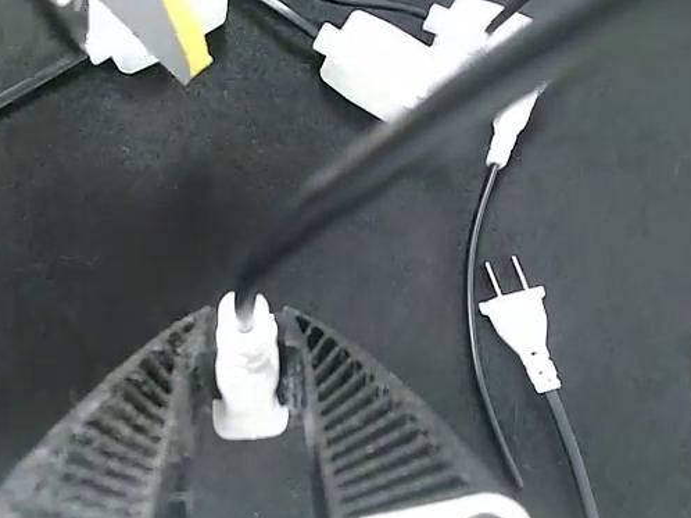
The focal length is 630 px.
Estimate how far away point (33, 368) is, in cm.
20.8
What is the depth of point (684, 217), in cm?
28.1
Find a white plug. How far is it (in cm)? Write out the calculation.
Position in the image: (247, 396)
Edges: (215, 365), (279, 365)
Apparent size = 279 - 215 = 64 px
Real size: about 1.3 cm
Distance = focal length * real size / apparent size = 630 * 1.3 / 64 = 12.8 cm
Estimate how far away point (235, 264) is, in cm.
23.2
